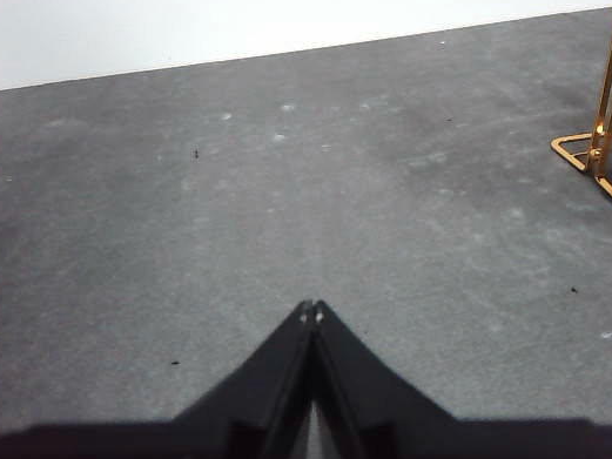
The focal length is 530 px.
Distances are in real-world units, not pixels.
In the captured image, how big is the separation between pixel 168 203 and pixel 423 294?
21.4cm

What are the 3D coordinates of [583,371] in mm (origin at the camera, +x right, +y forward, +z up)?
(132, 256, -67)

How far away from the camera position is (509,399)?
0.247 metres

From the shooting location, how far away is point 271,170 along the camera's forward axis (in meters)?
0.446

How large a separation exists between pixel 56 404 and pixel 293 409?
0.218m

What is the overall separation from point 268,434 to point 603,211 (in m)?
0.347

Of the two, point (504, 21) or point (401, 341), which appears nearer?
point (401, 341)

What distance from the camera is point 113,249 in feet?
1.227

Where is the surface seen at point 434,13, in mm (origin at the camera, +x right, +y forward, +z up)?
(175, 720, 296)

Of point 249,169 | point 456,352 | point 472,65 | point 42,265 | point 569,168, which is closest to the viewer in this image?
point 456,352

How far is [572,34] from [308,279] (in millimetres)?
545

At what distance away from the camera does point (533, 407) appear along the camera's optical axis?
0.796ft

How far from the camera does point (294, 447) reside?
10.5 cm

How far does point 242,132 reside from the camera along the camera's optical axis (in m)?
0.517

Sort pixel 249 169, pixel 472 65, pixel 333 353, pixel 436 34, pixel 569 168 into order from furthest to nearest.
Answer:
1. pixel 436 34
2. pixel 472 65
3. pixel 249 169
4. pixel 569 168
5. pixel 333 353

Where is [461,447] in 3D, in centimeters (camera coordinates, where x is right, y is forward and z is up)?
(1.6, 5.4, -2.2)

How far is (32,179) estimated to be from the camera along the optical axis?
0.474 m

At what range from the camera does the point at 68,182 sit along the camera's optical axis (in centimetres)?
46.1

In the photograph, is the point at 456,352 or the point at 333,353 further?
the point at 456,352

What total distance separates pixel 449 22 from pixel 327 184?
439mm

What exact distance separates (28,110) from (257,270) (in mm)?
435

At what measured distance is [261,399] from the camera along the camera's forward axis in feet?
0.281

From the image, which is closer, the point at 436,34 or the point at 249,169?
the point at 249,169
